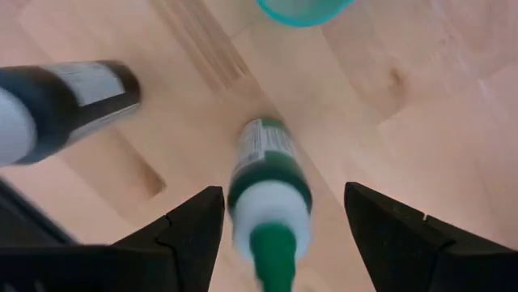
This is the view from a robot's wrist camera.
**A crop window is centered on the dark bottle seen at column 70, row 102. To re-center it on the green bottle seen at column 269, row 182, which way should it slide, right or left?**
right

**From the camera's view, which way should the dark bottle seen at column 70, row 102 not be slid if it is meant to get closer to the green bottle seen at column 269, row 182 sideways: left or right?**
left

